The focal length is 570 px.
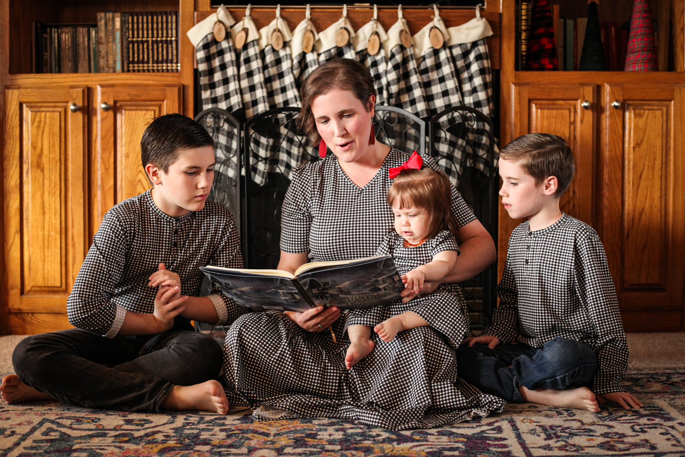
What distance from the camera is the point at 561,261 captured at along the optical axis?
4.73ft

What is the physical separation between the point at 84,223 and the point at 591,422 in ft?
5.92

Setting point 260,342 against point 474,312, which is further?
point 474,312

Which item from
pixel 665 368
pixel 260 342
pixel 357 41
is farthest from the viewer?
pixel 357 41

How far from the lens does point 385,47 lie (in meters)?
2.11

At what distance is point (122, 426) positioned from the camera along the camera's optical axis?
1170 mm

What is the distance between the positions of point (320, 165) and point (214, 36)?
2.62 ft

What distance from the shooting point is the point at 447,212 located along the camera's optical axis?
57.4 inches

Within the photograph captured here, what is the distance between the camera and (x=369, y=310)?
139cm

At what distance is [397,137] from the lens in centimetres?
219

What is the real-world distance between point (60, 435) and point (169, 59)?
5.15 feet

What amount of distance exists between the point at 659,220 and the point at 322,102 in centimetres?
145

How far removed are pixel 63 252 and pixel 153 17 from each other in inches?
38.2

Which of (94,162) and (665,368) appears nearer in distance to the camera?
(665,368)

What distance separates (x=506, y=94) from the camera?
84.8 inches

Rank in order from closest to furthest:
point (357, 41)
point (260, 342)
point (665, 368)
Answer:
point (260, 342) < point (665, 368) < point (357, 41)

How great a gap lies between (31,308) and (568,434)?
1.91 metres

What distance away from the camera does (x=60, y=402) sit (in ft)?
4.37

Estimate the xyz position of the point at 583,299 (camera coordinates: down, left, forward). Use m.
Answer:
(0.18, -0.60, 1.43)

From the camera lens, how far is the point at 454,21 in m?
2.13

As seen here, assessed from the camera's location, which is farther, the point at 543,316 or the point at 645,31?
the point at 645,31

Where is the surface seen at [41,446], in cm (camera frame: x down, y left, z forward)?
(40, 56, 106)

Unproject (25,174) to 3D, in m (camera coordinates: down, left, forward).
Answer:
(-0.20, 1.18, 2.12)
